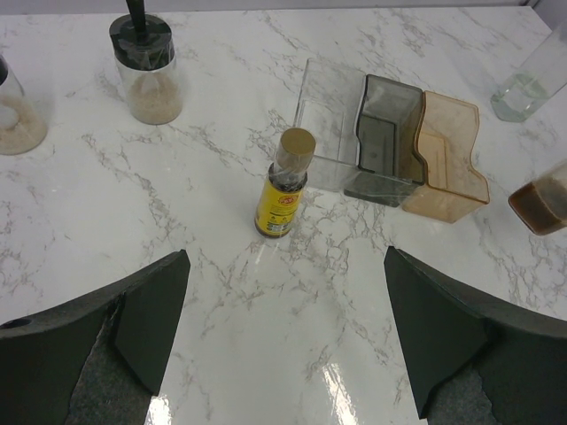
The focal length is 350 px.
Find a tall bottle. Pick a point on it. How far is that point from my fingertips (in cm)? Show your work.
Where the fingertips would meet: pixel (284, 257), depth ≈ 14.9 cm
Tall bottle: pixel (286, 181), depth ≈ 30.0 cm
Ahead = object depth - fingertip depth = 30.0 - 14.9 = 15.1 cm
Right of the fingertips ≈ 0.0 cm
Down from the fingertips ≈ -4.7 cm
Total distance = √(ahead² + right² + down²) = √(15.1² + 0.0² + (-4.7)²) = 15.8 cm
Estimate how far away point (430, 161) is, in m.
0.495
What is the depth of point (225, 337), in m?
0.342
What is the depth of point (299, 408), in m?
0.326
